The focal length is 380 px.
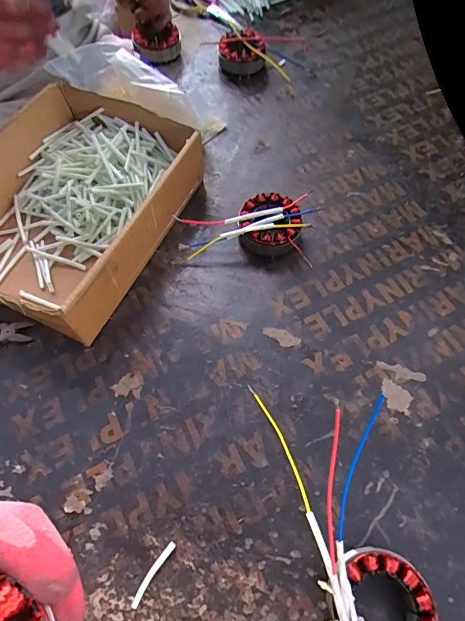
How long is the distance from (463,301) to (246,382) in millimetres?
301

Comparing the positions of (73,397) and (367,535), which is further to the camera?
(73,397)

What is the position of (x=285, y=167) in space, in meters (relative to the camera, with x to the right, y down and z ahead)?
(0.084, -0.224, 0.599)

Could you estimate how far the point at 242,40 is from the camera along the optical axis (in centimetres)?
69.1

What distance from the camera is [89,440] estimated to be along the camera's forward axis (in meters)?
0.421

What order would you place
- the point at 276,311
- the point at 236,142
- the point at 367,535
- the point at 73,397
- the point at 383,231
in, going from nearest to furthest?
the point at 367,535 < the point at 73,397 < the point at 276,311 < the point at 383,231 < the point at 236,142

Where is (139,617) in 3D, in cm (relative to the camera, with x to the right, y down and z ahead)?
(-8.6, 28.5, 35.2)

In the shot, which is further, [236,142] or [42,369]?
[236,142]

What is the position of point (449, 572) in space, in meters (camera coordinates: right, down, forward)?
(0.208, 0.250, 0.364)

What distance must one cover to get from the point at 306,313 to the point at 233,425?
169 millimetres

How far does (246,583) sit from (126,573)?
0.116m

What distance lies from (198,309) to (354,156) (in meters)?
0.364

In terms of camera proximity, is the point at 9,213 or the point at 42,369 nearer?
the point at 42,369

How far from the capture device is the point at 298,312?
19.30 inches

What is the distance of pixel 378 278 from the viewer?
51.2 centimetres

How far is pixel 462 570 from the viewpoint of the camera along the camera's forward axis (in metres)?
0.364

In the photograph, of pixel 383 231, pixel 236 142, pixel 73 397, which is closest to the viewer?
pixel 73 397

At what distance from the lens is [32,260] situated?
51.8cm

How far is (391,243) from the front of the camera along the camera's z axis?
53.4 cm

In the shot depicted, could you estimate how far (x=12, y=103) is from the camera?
0.830 meters

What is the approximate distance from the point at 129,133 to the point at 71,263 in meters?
0.208

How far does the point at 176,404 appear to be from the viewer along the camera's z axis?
1.435 feet

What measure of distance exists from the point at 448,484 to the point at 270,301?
28.0cm
